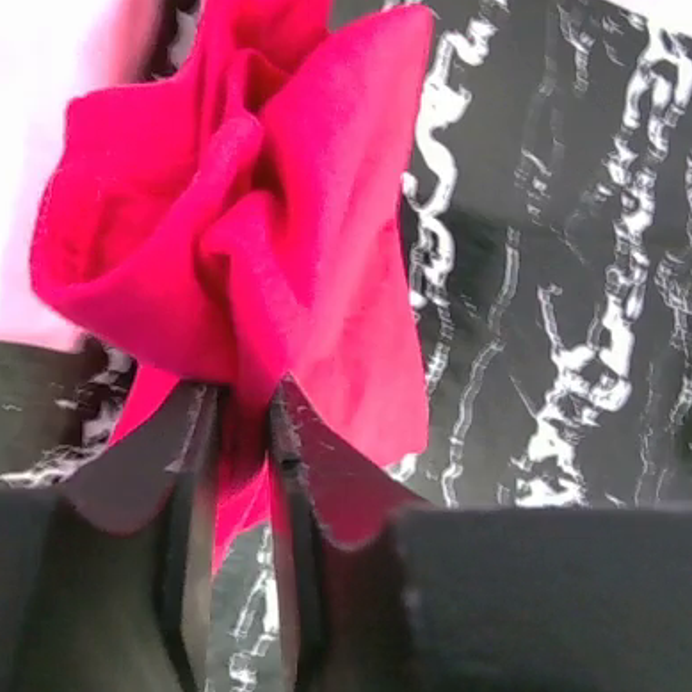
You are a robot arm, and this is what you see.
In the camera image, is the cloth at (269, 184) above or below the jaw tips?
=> Above.
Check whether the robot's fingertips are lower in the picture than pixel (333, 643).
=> No.
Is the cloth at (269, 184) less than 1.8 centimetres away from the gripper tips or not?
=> No.
